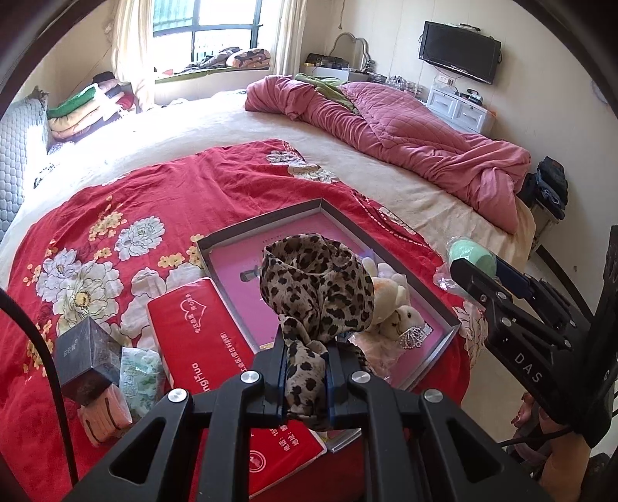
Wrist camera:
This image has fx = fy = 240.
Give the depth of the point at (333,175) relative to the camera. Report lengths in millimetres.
520 mm
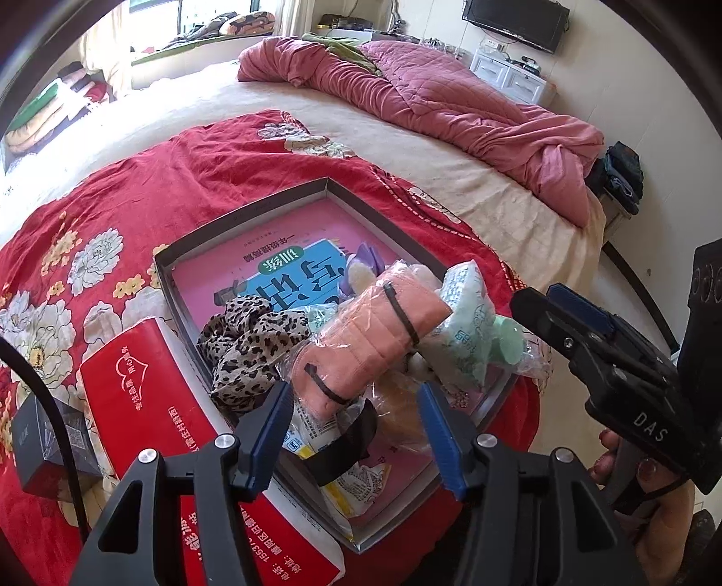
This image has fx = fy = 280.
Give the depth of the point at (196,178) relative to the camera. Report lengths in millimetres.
332 mm
